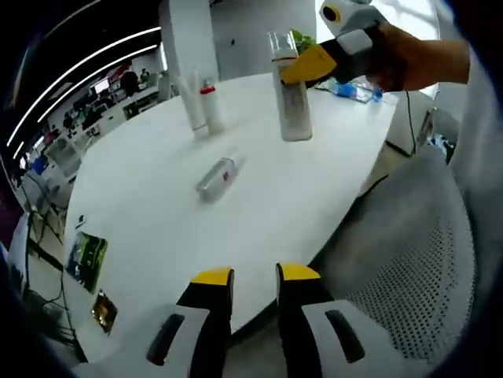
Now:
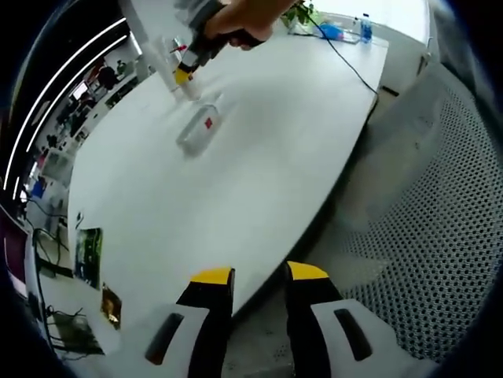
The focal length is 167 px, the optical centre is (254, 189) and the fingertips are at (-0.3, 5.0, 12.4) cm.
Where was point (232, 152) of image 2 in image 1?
[243, 207]
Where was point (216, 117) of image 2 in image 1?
[232, 171]
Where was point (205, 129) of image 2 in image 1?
[222, 181]
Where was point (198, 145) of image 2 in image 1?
[214, 194]
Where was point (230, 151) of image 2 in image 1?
[241, 206]
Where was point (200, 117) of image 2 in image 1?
[219, 169]
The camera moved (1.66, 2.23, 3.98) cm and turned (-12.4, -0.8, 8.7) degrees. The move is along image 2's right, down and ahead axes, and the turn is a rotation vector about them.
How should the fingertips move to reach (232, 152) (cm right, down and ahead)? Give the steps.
Match in image 1: (243, 207)
Lens distortion: small
With the camera's turn undone = (243, 207) rotated by (12.4, 0.8, -8.7) degrees = (245, 172)
Disparity in y = 172 - 152 = 20 px
Pixels from centre = 172 - 189 = -17 px
Depth = (focal length * move down - pixels from centre * move ahead) / disparity = (167 * 2.23 - (-17) * 3.98) / 20 = (372.41 - (-67.66)) / 20 = 440.07 / 20 = 22.0 cm
Right of the camera = (x - centre x) * depth / focal length = (232 - 254) * 22.0 / 167 = -2.9 cm
Down from the camera = (y - centre y) * depth / focal length = (152 - 189) * 22.0 / 167 = -4.9 cm
From the fingertips = (right, down, depth) - fingertips = (-2.9, -4.9, 22.0) - (-0.3, 5.0, 12.4) = (-2.6, -9.9, 9.6) cm
Would closing now pinch that exact spot? no
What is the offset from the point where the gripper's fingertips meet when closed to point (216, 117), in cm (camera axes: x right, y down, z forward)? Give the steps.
Match in image 1: (232, 171)
Lens distortion: too large to triangulate
Depth: about 24.7 cm
Right of the camera: about -6.1 cm
Down from the camera: about -11.5 cm
From the fingertips = (right, down, depth) - fingertips = (-6.1, -11.5, 24.7) - (-0.3, 5.0, 12.4) = (-5.8, -16.5, 12.3) cm
Would closing now pinch that exact spot? no
